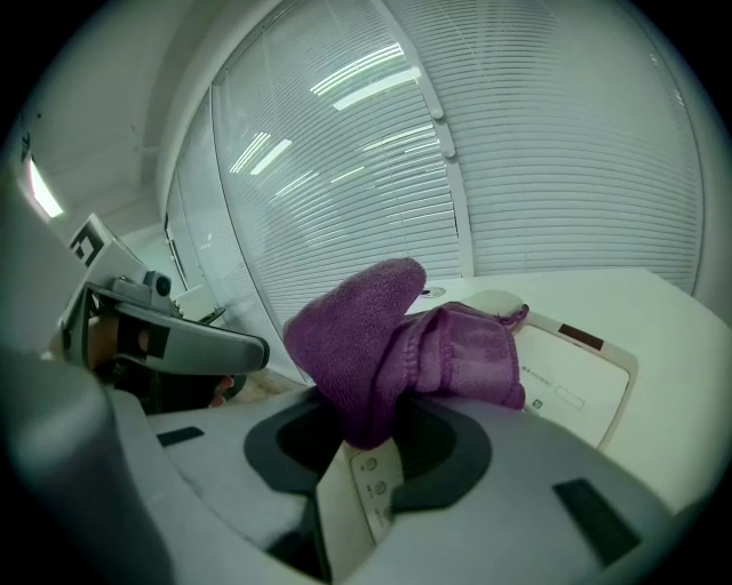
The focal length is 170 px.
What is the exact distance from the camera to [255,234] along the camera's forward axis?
30.75 inches

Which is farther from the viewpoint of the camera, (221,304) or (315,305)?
(221,304)

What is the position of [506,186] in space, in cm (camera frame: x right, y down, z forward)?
(35.5, -27.4, 32.6)

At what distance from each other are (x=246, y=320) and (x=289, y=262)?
2.882 feet

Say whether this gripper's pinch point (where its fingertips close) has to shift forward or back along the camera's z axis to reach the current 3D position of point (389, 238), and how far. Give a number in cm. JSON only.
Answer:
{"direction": "forward", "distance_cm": 41.8}

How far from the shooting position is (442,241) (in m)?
0.462

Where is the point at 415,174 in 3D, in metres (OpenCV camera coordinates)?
(0.135, -0.331, 0.411)

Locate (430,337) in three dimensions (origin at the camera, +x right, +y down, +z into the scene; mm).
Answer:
(35, 24, 90)

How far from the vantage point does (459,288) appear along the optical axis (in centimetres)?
40.0

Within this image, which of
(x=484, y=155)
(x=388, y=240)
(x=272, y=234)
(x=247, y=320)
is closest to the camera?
(x=484, y=155)

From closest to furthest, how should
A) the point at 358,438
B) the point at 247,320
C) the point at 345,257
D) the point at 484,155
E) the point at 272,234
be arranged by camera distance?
the point at 358,438
the point at 484,155
the point at 345,257
the point at 272,234
the point at 247,320

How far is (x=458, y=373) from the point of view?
3.10 inches

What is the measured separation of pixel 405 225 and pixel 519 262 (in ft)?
1.140

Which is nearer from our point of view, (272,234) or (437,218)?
(437,218)

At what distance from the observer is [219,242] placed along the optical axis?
3.207 feet

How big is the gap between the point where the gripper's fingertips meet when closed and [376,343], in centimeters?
3.9

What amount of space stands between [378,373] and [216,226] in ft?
4.671

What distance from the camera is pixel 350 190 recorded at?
50.6 cm

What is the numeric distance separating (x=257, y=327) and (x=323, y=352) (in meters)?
1.385

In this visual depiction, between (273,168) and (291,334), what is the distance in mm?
810

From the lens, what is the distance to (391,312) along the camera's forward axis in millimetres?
90

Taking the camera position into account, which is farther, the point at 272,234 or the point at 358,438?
the point at 272,234

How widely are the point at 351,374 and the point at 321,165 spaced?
0.658 m

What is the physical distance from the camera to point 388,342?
0.088m

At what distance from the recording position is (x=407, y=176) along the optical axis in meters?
0.423

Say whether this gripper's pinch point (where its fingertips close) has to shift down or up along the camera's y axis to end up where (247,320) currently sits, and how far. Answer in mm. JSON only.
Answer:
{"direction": "down", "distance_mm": 161}

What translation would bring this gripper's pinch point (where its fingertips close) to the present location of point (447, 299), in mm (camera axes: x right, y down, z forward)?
(187, -40, 256)
